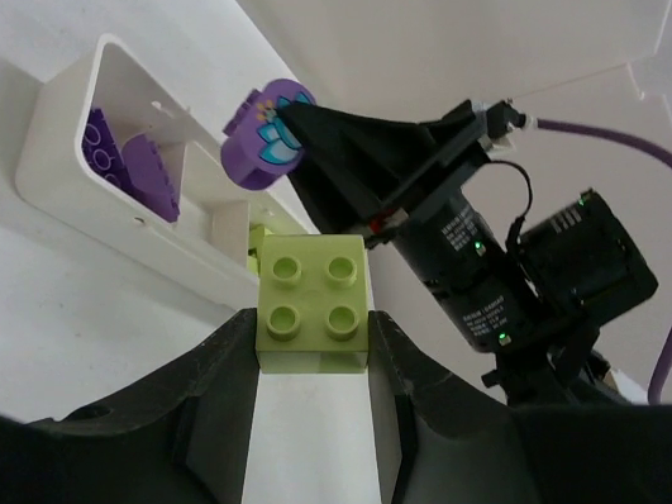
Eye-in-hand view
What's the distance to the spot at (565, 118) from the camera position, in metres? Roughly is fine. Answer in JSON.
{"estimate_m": 0.87}
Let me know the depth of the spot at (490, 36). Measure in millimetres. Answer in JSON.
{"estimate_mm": 750}
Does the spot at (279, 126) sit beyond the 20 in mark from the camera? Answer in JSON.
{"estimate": false}
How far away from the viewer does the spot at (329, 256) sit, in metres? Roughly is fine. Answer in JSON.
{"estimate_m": 0.15}
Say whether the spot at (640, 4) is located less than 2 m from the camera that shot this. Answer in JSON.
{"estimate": true}
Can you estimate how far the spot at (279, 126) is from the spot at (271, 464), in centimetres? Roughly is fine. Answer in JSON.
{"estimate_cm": 32}
